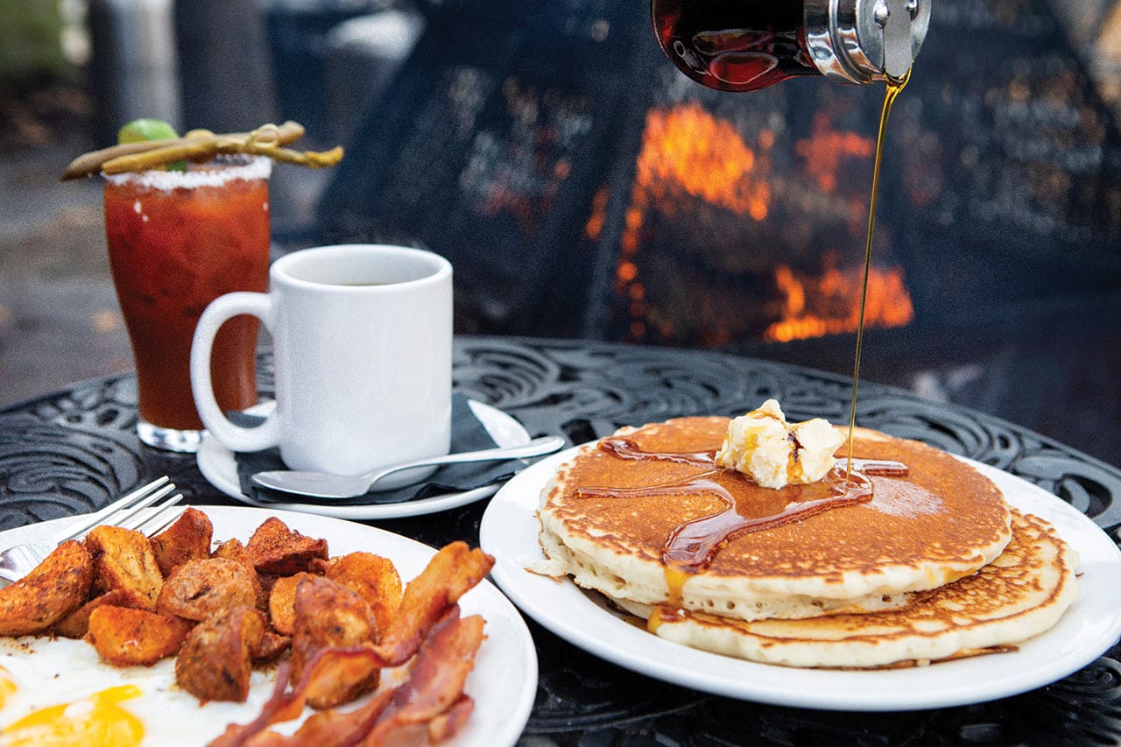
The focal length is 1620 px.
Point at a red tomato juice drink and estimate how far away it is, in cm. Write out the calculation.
Pixel: (183, 278)
Opposite edges: (179, 448), (194, 166)
Size in pixels = √((194 - 179)² + (448 - 166)²) = 282 px
True size ≈ 13.5 cm
Depth = focal length × true size / size in pixels = 1620 × 13.5 / 282 = 77.6 cm
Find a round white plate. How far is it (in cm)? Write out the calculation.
Pixel: (230, 484)
Opposite edges: (210, 482), (528, 442)
Size in pixels = √((528 - 210)² + (482 - 442)²) = 321 px
True size ≈ 14.3 cm
Depth = focal length × true size / size in pixels = 1620 × 14.3 / 321 = 72.2 cm
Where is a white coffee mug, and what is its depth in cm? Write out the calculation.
Pixel: (345, 359)
Opposite edges: (204, 424), (451, 307)
Size in pixels = √((451 - 204)² + (424 - 307)²) = 273 px
True size ≈ 12.0 cm
Depth = focal length × true size / size in pixels = 1620 × 12.0 / 273 = 71.2 cm
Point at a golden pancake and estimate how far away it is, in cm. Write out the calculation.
Pixel: (778, 555)
Opposite edges: (539, 515), (1010, 535)
Size in pixels = √((1010 - 539)² + (535 - 515)²) = 471 px
True size ≈ 18.1 cm
Depth = focal length × true size / size in pixels = 1620 × 18.1 / 471 = 62.3 cm
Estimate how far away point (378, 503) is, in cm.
68.6
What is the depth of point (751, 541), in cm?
61.3
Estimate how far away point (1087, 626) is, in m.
0.591
